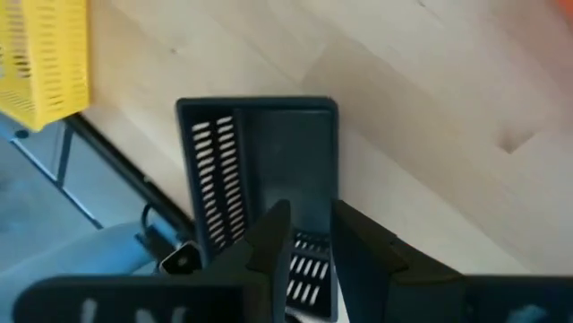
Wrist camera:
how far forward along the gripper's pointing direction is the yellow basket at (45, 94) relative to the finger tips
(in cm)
18 centimeters
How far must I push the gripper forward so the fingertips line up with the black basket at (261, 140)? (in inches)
5 inches
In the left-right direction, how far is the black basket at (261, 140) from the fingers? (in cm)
left by 3 centimeters
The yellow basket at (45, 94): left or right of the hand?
left
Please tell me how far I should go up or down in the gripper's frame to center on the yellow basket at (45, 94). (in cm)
up by 2 centimeters
